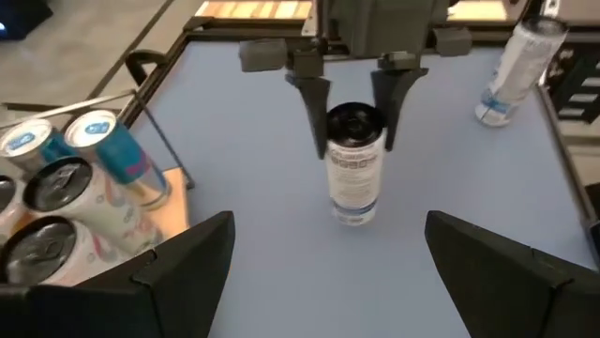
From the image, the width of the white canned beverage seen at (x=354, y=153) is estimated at 56 millimeters.
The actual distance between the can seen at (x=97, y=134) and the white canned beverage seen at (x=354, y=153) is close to 258 millimeters.
